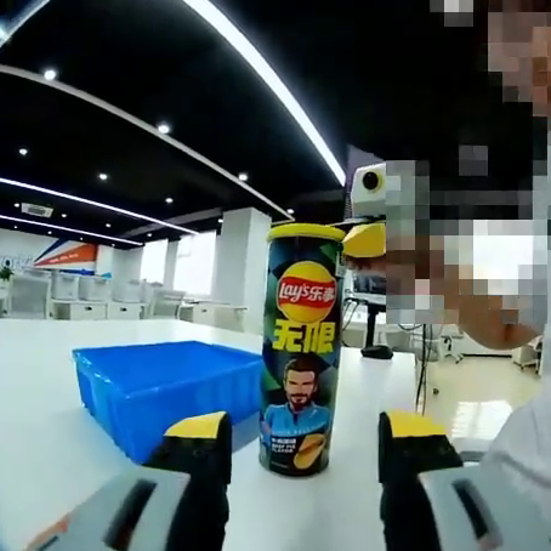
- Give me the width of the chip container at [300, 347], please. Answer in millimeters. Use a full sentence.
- A gripper closing on the chip container at [300, 347] needs an opening of about 58 mm.
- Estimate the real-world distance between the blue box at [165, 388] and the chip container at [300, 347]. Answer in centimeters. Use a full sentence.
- The segment joining the blue box at [165, 388] and the chip container at [300, 347] has a length of 11.8 cm.
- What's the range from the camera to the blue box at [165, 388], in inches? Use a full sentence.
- The range from the camera to the blue box at [165, 388] is 7.0 in.
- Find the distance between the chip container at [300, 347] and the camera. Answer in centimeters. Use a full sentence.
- The chip container at [300, 347] has a depth from the camera of 18.1 cm.
